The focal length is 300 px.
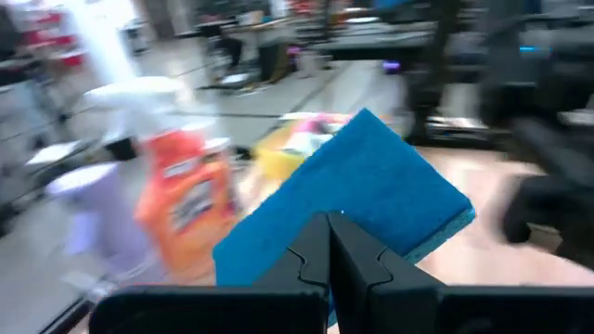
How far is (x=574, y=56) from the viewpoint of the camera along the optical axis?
0.806 ft

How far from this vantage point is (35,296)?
1529 mm

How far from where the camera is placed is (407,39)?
43.30 inches

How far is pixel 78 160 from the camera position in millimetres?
2735

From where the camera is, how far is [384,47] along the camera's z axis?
1082 mm

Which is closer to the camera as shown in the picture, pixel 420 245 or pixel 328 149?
pixel 420 245

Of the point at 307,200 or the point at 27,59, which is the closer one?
the point at 307,200

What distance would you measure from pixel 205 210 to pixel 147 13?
4969mm

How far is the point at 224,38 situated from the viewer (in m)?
4.551

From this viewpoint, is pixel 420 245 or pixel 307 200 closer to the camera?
pixel 420 245

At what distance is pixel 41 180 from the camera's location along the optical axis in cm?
256.5

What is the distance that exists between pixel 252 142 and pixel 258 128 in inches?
13.78

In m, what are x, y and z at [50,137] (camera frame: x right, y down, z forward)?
(-2.502, -0.320, 2.985)

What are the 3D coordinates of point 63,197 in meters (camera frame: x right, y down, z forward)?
(-0.209, 0.024, 0.263)

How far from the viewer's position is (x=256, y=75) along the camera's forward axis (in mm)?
4684

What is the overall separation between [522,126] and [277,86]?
178.37 inches

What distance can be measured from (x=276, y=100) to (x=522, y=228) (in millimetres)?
3954

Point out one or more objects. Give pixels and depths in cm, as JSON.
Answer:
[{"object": "sponge", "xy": [348, 200], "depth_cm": 11.1}]
